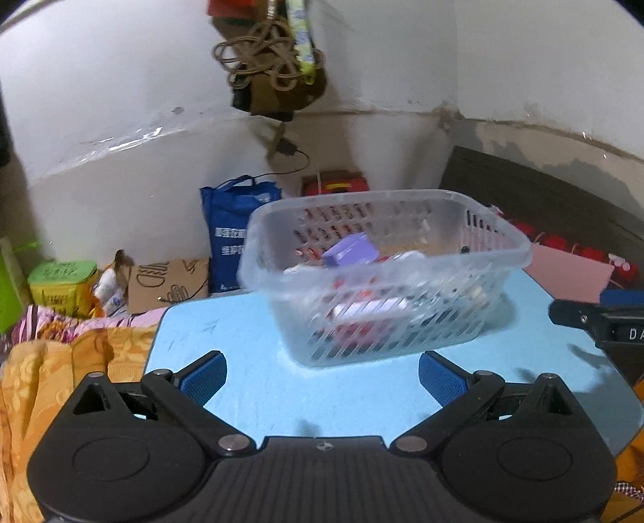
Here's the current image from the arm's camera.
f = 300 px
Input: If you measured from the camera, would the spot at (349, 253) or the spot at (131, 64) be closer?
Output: spot at (349, 253)
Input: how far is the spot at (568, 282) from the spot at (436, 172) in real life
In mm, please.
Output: 864
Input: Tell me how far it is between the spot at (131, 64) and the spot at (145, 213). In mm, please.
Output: 545
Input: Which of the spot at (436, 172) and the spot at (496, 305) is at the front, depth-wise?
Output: spot at (496, 305)
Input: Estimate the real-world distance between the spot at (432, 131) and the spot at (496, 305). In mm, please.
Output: 1126
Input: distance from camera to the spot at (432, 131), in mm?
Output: 1189
